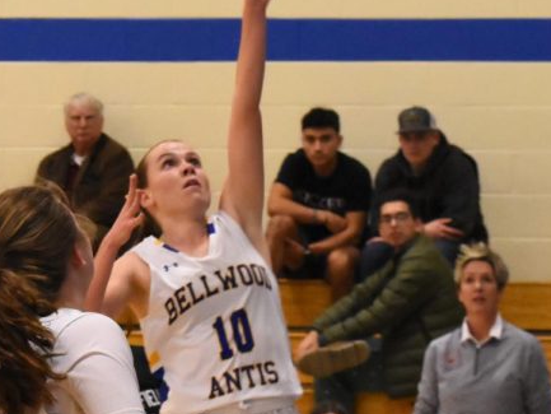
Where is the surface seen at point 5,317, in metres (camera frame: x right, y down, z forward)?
(-0.53, 0.22, 7.16)

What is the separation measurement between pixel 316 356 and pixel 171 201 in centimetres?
809

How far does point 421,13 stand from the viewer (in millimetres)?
22812

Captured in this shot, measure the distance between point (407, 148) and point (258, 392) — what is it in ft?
34.1

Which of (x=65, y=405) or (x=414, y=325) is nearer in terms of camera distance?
(x=65, y=405)

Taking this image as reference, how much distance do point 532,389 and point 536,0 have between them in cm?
678

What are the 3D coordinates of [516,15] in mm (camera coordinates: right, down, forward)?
(1496, -1188, 22715)

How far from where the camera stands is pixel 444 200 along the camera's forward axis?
2125cm

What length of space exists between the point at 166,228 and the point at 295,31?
11.8m

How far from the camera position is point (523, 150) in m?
22.7

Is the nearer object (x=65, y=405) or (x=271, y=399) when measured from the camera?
(x=65, y=405)

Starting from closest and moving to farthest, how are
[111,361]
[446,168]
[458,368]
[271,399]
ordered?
1. [111,361]
2. [271,399]
3. [458,368]
4. [446,168]

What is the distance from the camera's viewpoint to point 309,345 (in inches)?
758

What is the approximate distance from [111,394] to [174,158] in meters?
3.89

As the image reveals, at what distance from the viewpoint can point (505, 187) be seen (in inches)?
896

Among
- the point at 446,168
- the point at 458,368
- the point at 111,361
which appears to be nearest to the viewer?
the point at 111,361

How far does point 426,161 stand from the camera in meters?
21.2

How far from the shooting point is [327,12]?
22878 mm

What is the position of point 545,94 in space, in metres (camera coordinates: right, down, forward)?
(1.68, -0.70, 22.66)

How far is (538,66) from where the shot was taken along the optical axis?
22.7m

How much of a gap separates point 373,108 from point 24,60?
230cm

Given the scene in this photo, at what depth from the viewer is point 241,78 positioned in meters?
10.8

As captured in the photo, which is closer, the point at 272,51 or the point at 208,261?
the point at 208,261
